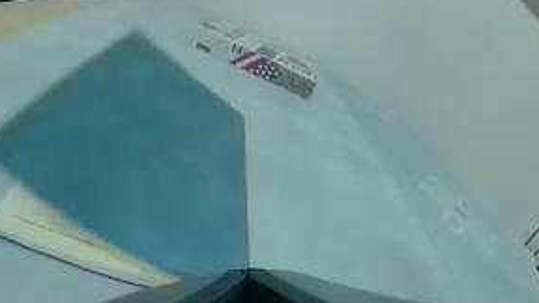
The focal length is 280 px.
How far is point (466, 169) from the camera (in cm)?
106.6
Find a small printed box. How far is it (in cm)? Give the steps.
Position in the image: (234, 45)
Endpoints: (196, 28), (315, 84)
Span in pixels = sqrt((315 - 196)**2 + (84 - 28)**2) = 132 px
True span ~ 23.7 cm
Depth = focal length * true span / span in pixels = 280 * 23.7 / 132 = 50.3 cm
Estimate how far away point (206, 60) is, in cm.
47.3
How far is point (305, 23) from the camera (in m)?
0.826
